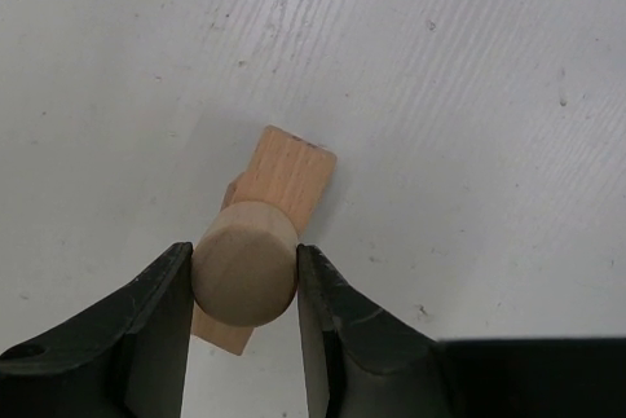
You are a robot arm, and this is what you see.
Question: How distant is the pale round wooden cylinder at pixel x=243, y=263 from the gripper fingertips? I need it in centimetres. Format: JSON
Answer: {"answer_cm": 1.2}

